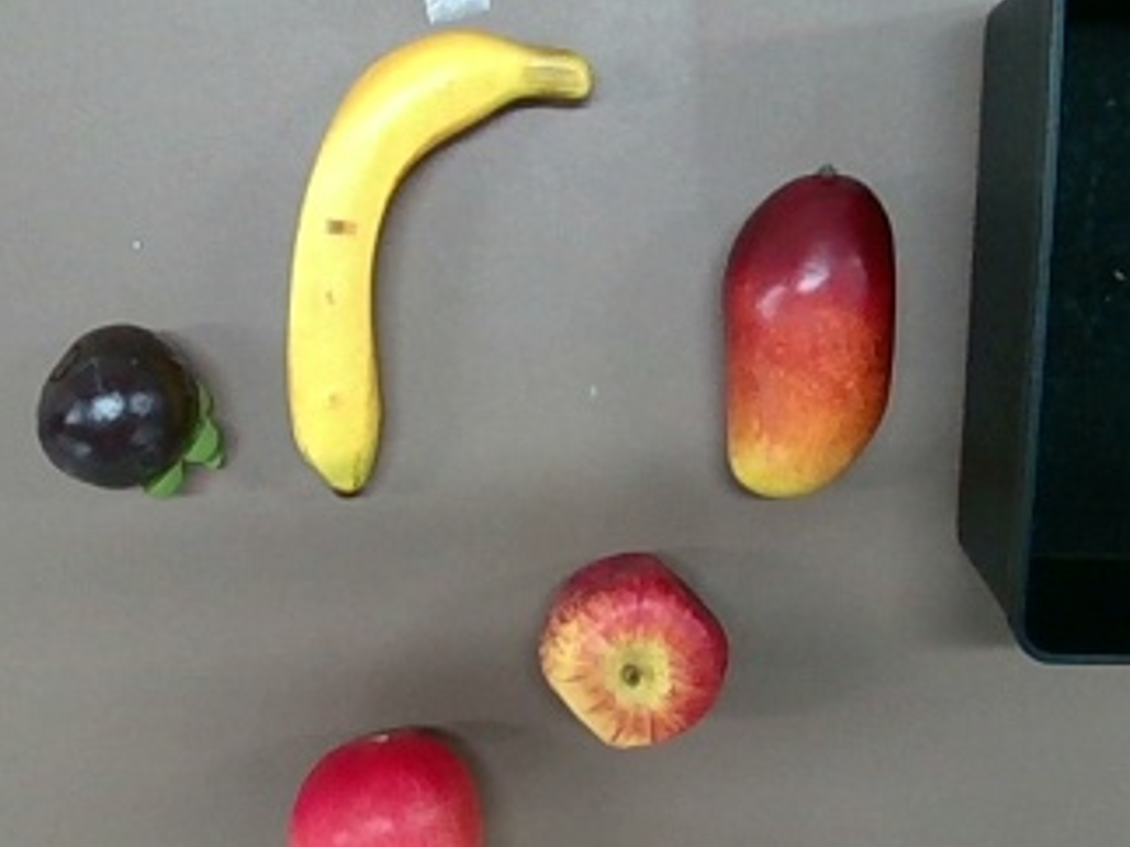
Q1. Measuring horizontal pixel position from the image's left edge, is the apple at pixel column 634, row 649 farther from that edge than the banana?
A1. yes

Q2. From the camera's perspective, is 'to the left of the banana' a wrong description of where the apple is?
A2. yes

